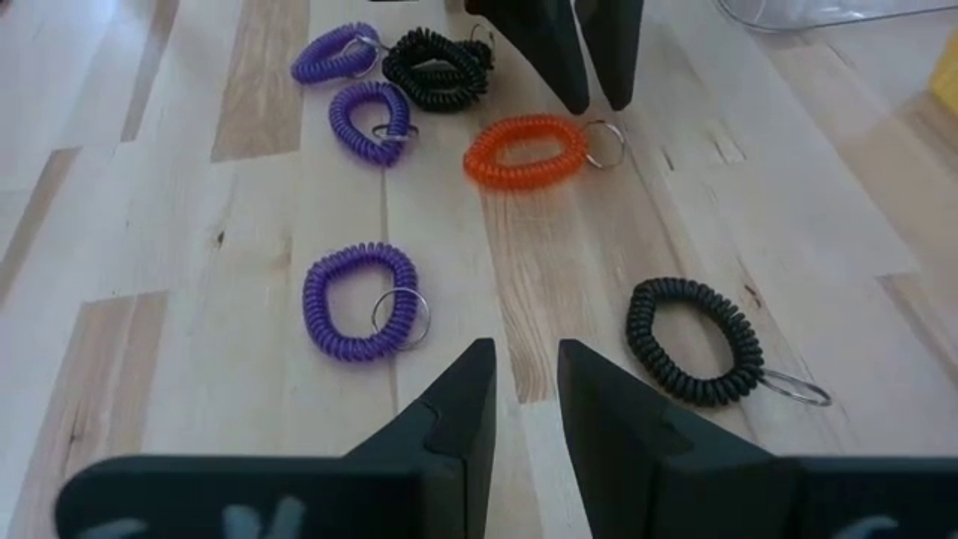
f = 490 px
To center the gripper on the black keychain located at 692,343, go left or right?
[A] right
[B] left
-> A
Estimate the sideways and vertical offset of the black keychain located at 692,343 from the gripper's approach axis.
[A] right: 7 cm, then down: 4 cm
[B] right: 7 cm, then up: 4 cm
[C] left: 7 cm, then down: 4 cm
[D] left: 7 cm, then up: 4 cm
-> A
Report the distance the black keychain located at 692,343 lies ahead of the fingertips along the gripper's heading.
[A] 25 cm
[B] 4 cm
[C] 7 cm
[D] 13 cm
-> C
